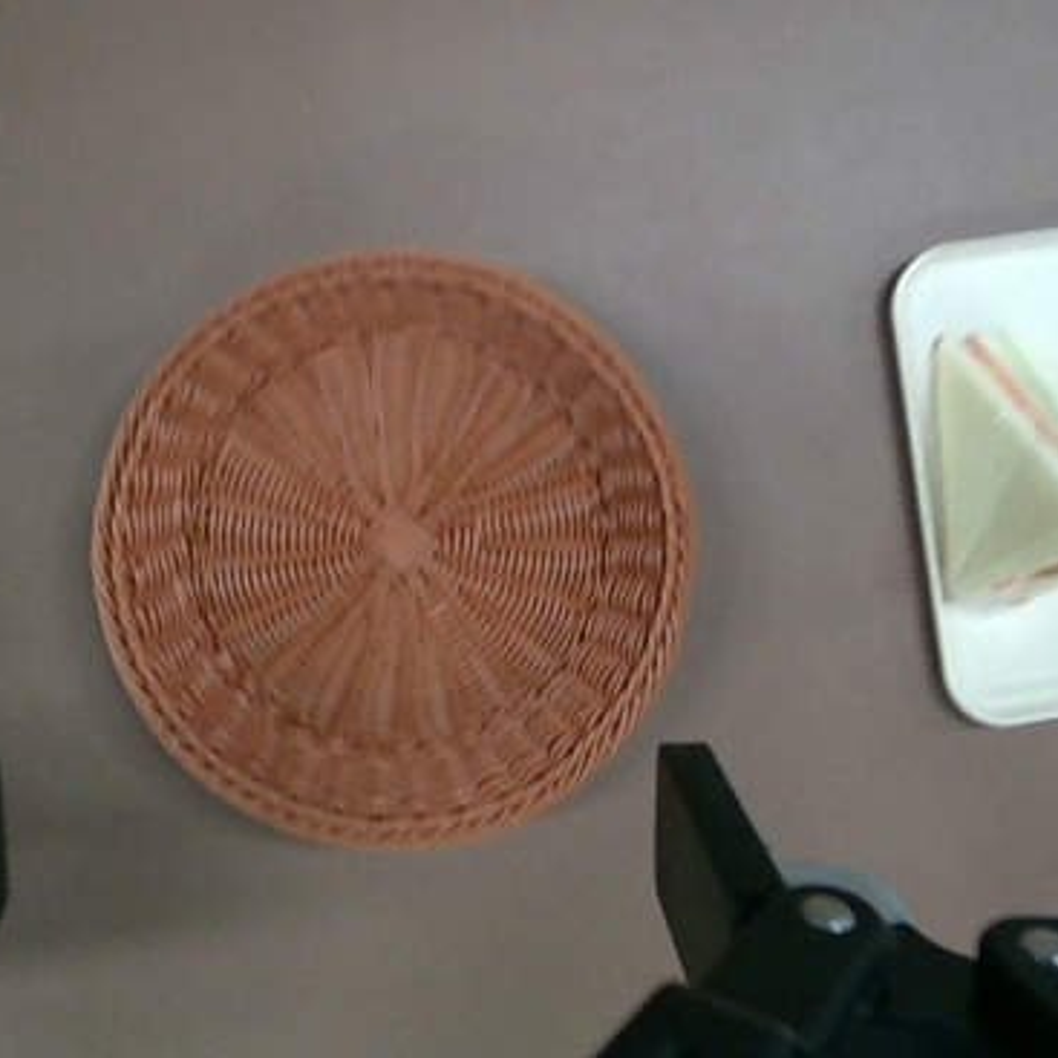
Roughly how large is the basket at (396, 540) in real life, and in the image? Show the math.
True span: about 29.2 cm
Edge pixels: (93, 549), (690, 549)
Span in pixels = 690 - 93 = 597 px
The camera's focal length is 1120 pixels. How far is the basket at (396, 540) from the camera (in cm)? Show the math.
Distance = focal length * true span / span in pixels = 1120 * 29.2 / 597 = 54.8 cm
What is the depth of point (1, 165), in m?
0.59
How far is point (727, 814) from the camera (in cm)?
12.4
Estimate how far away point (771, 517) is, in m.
0.61
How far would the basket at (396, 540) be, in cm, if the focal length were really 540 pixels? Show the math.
Distance = focal length * true span / span in pixels = 540 * 29.2 / 597 = 26.4 cm
